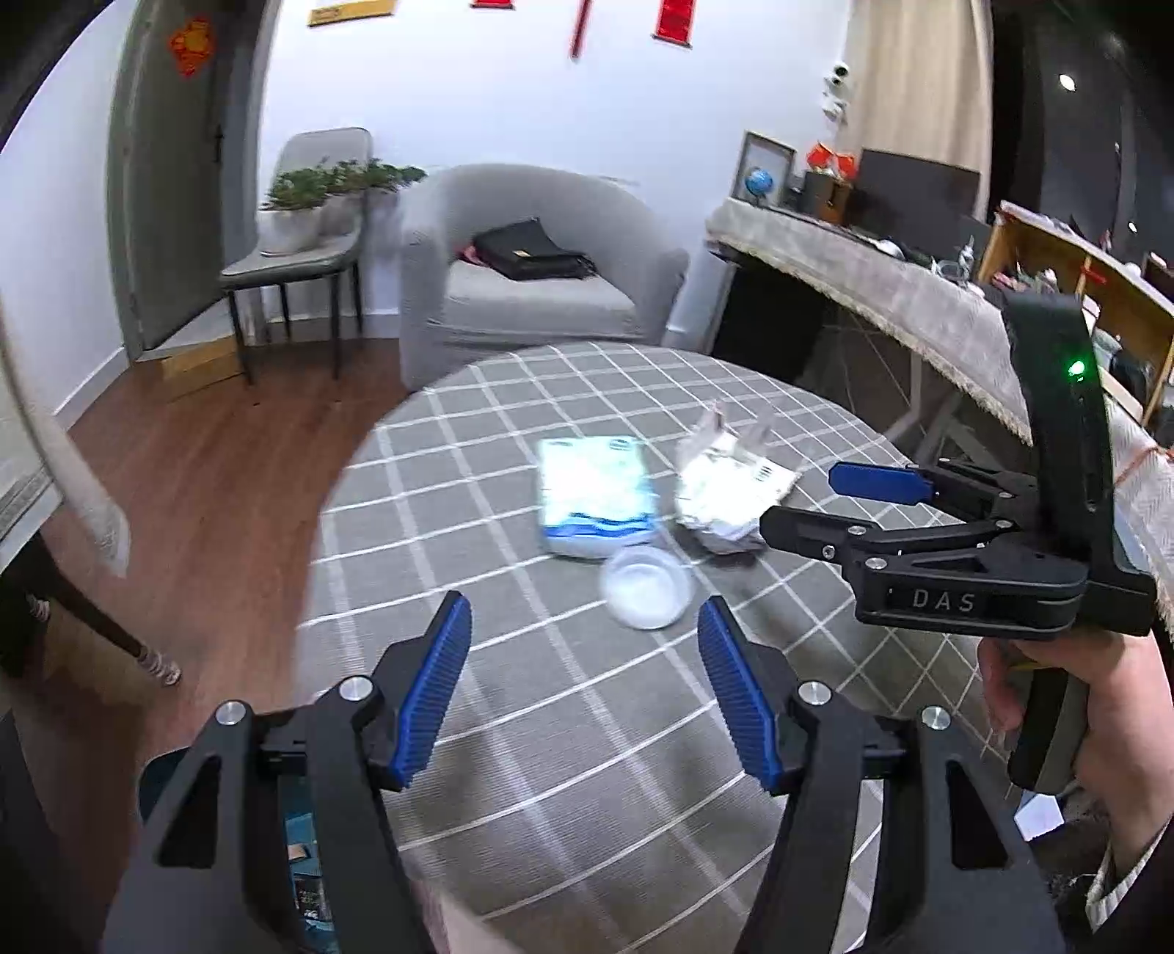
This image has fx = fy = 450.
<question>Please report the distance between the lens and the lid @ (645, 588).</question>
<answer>About 20.1 centimeters</answer>
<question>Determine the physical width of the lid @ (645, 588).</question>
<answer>About 4.2 centimeters</answer>
